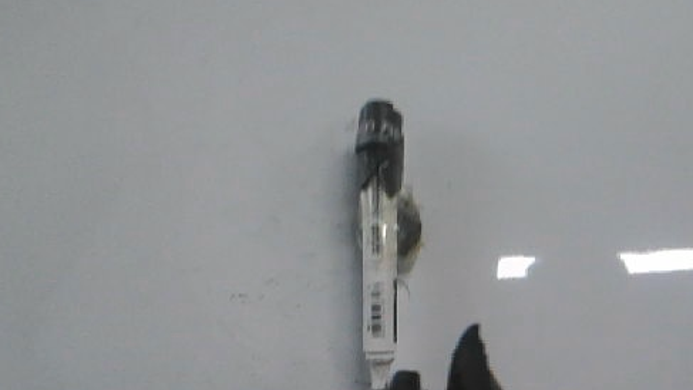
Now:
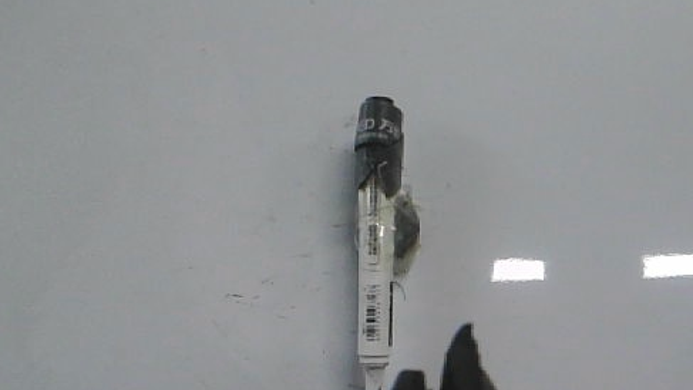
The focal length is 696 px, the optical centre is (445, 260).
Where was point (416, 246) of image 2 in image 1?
[419, 245]
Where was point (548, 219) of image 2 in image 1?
[549, 216]
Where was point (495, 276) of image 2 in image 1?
[499, 274]
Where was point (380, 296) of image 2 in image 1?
[384, 294]
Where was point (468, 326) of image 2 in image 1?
[476, 327]
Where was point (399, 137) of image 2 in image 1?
[399, 139]
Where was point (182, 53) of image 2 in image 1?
[187, 58]
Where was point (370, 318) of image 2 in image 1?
[375, 315]
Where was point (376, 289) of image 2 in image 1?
[380, 287]
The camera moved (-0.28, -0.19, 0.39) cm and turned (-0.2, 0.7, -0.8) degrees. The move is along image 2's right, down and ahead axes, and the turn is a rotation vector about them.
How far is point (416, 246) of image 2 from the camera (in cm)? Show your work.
Same point in image 1: (419, 245)
Lens distortion: small
Corrected for the turn = (419, 245) rotated by (0.2, -0.7, 0.8) degrees = (411, 242)
Parallax in x = 411 - 416 = -5 px, too small to triangulate
Depth ~ 32.1 cm
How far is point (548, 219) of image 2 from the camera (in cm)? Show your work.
Same point in image 1: (549, 216)
Lens distortion: small
Corrected for the turn = (549, 216) rotated by (0.2, -0.7, 0.8) degrees = (541, 215)
Parallax in x = 541 - 548 = -7 px, too small to triangulate
Depth ~ 32.6 cm
